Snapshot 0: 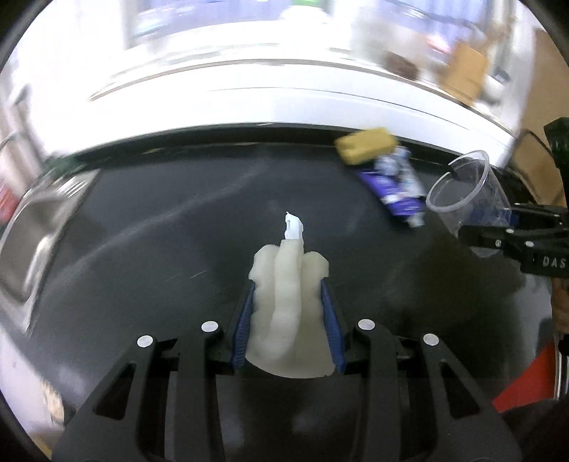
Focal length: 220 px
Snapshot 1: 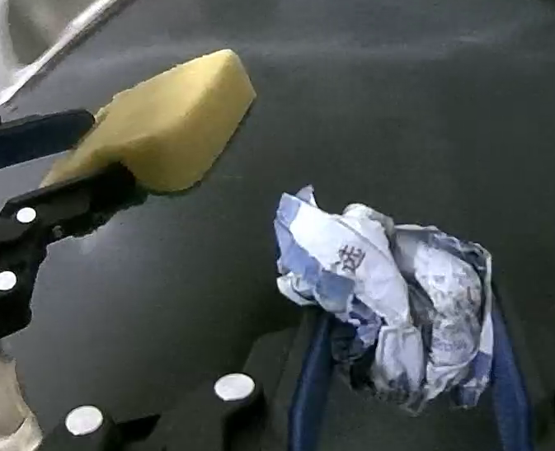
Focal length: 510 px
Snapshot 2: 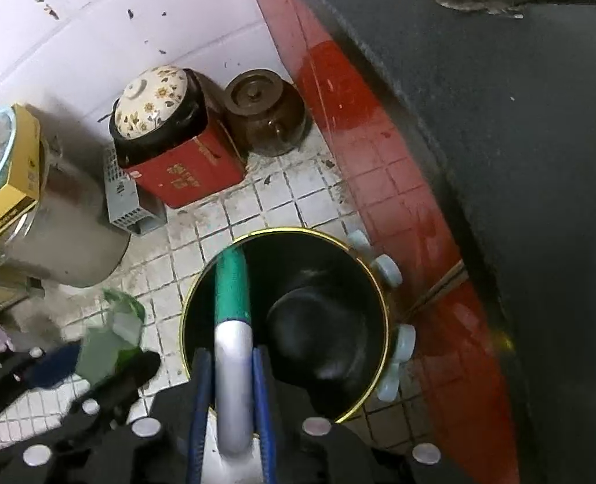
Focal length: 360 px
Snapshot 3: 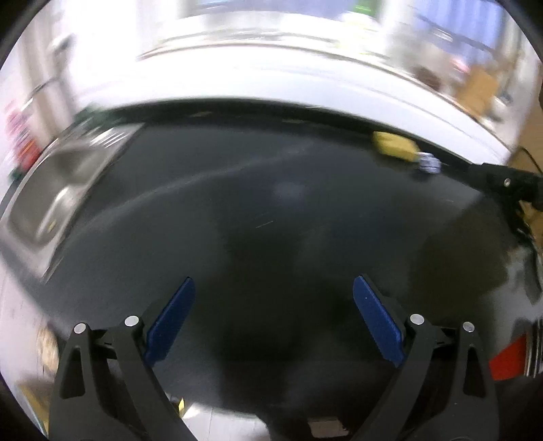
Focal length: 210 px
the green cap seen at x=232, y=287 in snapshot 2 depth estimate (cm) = 13.7
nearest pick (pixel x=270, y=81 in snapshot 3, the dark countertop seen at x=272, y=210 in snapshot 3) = dark countertop seen at x=272, y=210 in snapshot 3
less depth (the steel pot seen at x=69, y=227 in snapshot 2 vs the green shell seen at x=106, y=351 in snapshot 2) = green shell
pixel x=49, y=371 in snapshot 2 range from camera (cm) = 14.4
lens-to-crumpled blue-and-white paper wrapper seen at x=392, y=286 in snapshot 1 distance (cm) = 10.3
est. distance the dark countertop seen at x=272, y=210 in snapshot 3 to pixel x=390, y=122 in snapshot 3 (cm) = 37.5
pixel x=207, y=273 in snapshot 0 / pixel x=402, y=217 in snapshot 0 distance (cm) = 27.8
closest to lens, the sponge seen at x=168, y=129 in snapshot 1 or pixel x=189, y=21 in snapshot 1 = sponge seen at x=168, y=129 in snapshot 1
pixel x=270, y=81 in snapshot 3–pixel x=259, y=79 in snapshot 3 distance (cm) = 2.4
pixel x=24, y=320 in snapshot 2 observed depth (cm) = 104.9
